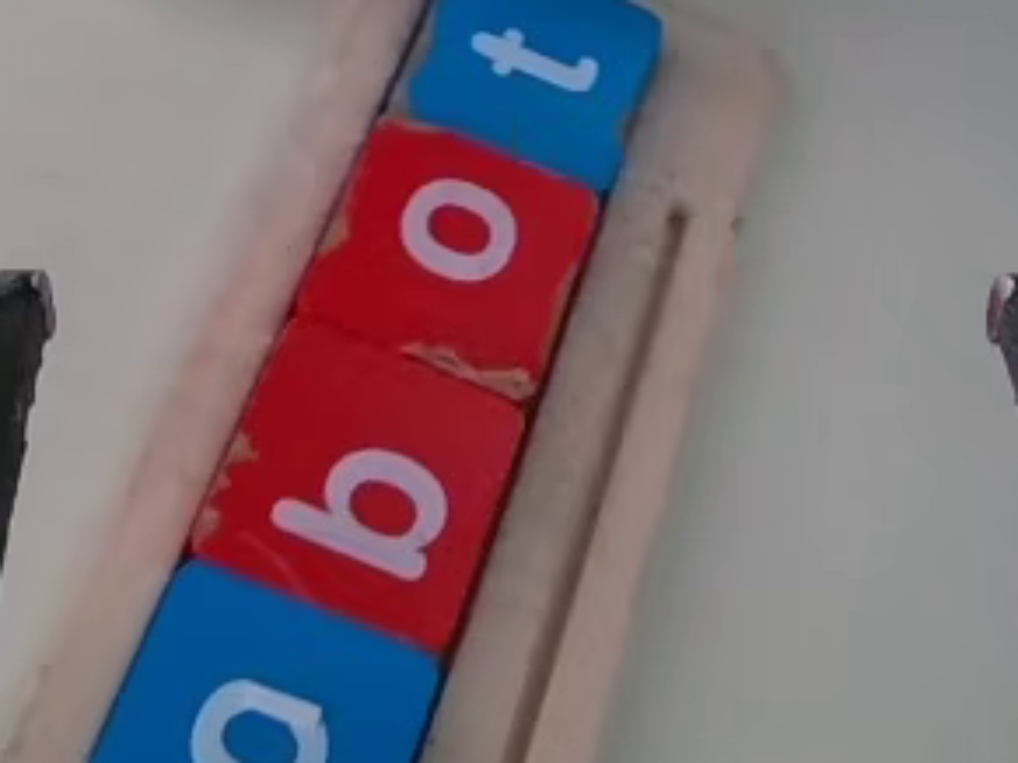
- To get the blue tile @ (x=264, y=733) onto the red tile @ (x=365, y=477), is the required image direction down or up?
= up
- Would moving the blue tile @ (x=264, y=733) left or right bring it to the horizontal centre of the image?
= right
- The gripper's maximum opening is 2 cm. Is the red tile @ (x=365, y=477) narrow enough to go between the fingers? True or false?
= false
